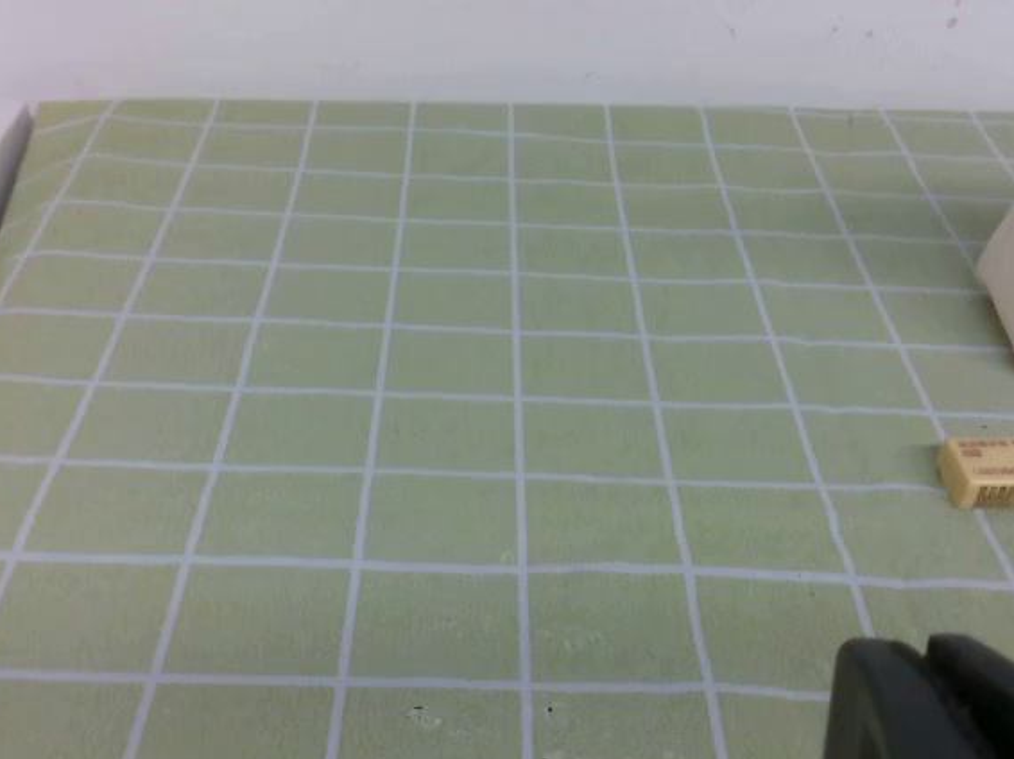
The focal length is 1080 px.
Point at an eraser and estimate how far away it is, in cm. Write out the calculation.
Pixel: (988, 473)
Opposite edges: (1003, 439), (1003, 507)
Apparent span = 507 - 439 = 68 px
Physical span ≈ 2.3 cm
Distance from the camera = focal length · physical span / apparent span = 1080 · 2.3 / 68 = 36.5 cm
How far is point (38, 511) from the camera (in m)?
0.341
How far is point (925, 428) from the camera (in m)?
0.385
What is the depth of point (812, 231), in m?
0.489
